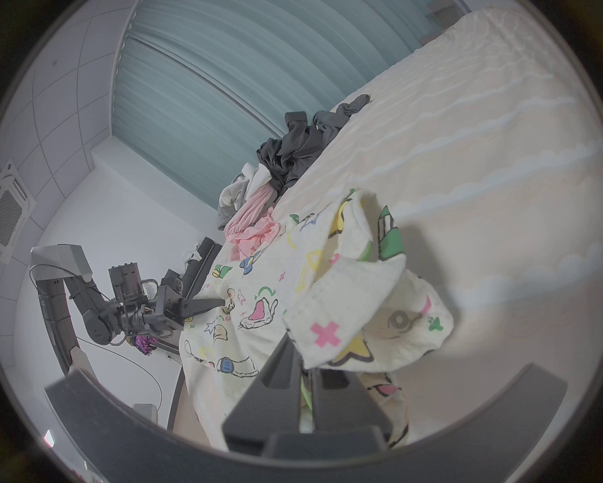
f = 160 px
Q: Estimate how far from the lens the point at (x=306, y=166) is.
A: 16.5 inches from the camera.
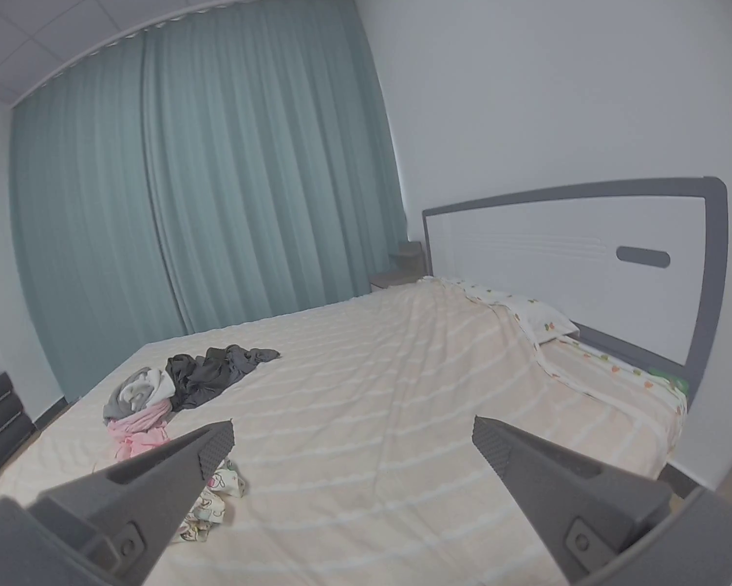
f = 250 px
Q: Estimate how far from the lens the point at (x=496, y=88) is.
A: 29.9 inches from the camera.
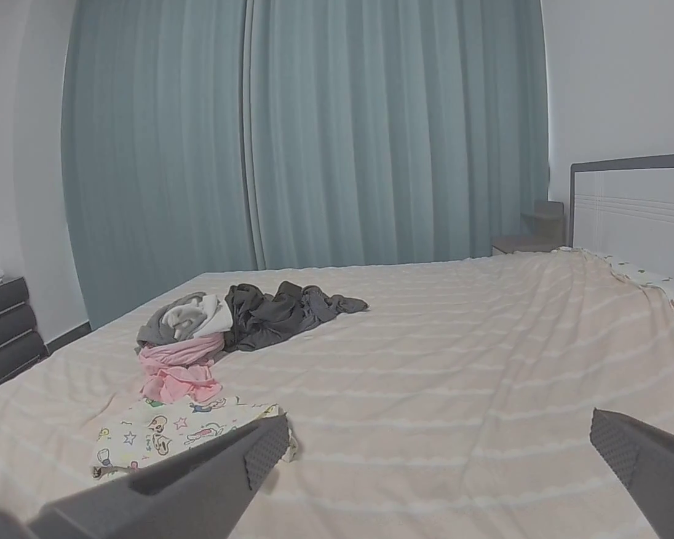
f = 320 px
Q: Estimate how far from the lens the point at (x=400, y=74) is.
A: 60.4 inches from the camera.
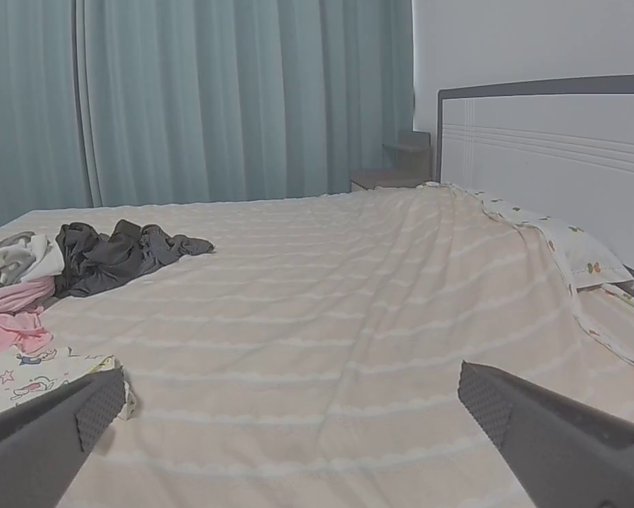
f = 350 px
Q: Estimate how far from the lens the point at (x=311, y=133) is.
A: 67.3 inches from the camera.
